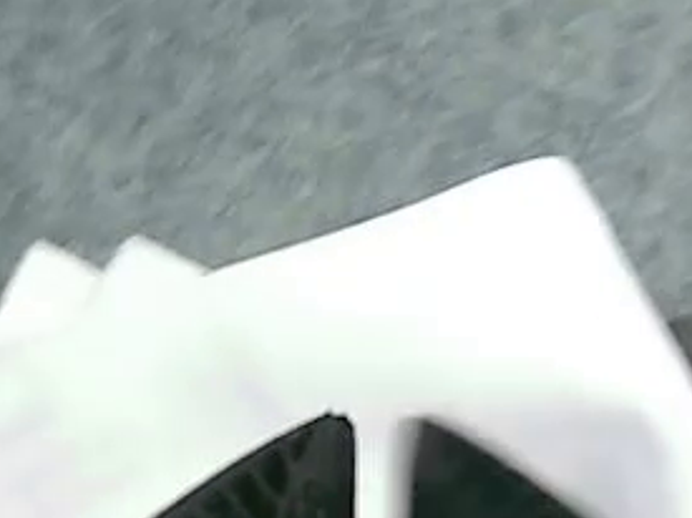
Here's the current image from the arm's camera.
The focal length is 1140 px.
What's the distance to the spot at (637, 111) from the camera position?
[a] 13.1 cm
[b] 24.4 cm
b
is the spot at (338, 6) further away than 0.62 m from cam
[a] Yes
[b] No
b
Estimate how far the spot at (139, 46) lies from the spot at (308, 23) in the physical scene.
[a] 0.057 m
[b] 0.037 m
b
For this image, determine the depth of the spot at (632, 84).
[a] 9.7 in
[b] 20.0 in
a
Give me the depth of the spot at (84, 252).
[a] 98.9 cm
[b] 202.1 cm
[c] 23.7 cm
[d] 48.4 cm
c
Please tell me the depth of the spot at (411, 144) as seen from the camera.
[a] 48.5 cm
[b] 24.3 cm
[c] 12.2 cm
b
